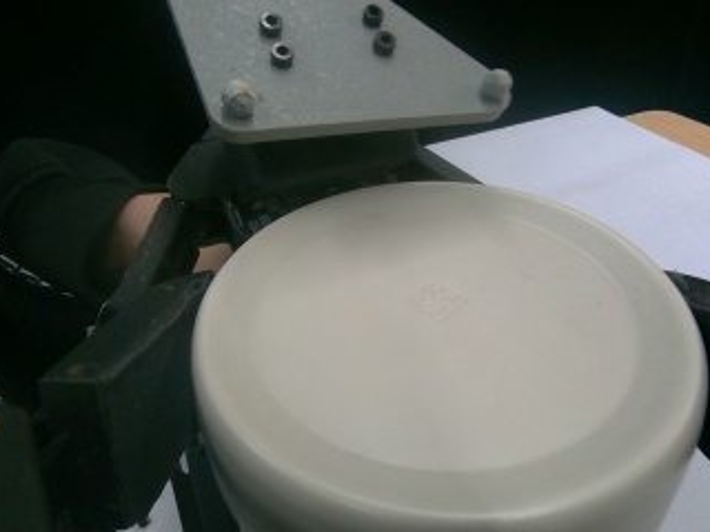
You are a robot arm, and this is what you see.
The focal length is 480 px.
Q1. What depth does the camera see the surface at 367,174 at, in m? Tell me briefly.
A1. 0.123 meters, roughly.

Q2. What depth does the camera see the surface at 615,165 at, in m? Tell me briefly.
A2. 0.441 meters, roughly.

Q3. What depth does the camera see the surface at 637,329 at, in m? Tell me briefly.
A3. 0.069 meters, roughly.

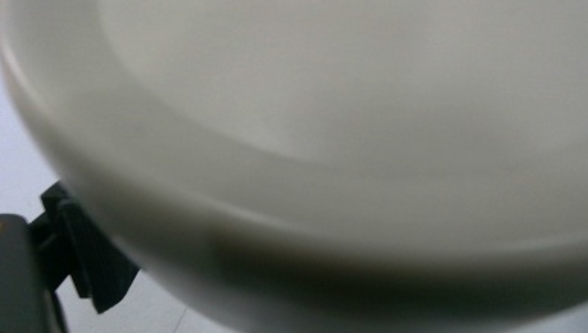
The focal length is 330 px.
Q4. What depth does the camera see the surface at 37,188 at, in m? Tell me briefly.
A4. 0.208 meters, roughly.

Q5. What depth does the camera see the surface at 54,255 at, in m? Tell me briefly.
A5. 0.070 meters, roughly.

Q6. What depth does the camera see the surface at 66,260 at, in m? Tell me briefly.
A6. 0.072 meters, roughly.

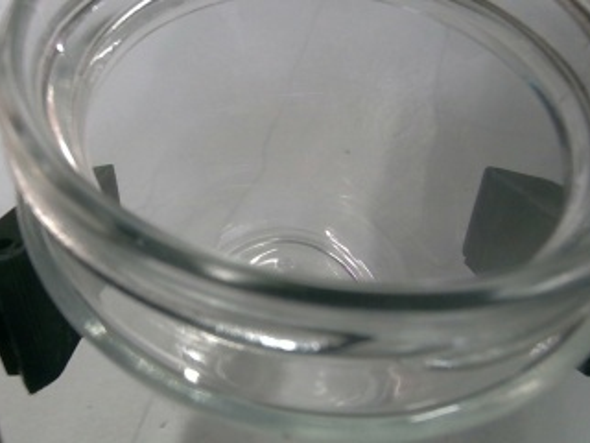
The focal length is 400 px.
Q7. What depth does the camera see the surface at 2,340 at, in m? Tell me briefly.
A7. 0.068 meters, roughly.

Q8. What depth does the camera see the surface at 48,259 at, in m? Tell me briefly.
A8. 0.070 meters, roughly.

Q9. What depth does the camera see the surface at 52,392 at, in m? Tell me briefly.
A9. 0.151 meters, roughly.

